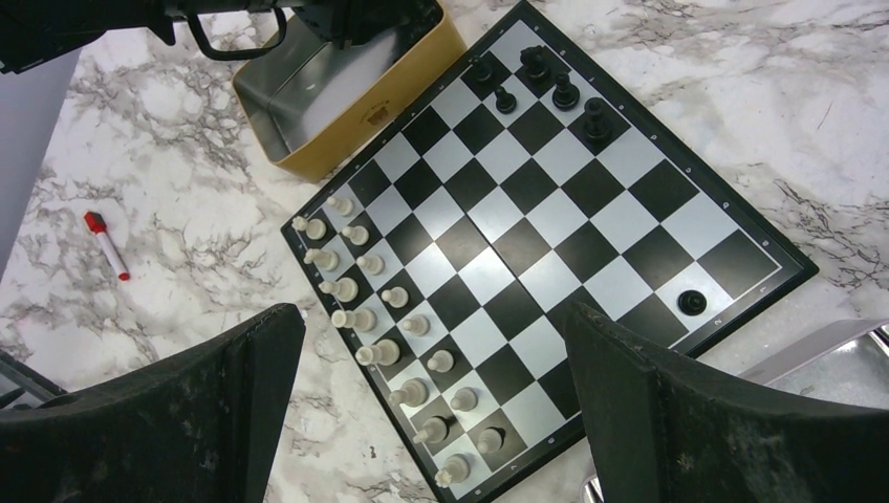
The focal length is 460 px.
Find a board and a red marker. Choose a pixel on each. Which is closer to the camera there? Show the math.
Board: at (526, 220), depth: about 32.7 cm
Red marker: at (96, 225), depth: about 51.7 cm
Comparison: 32.7 < 51.7
Closer: board
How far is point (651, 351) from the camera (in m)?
0.097
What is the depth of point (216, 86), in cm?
49.6
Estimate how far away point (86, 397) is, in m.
0.074
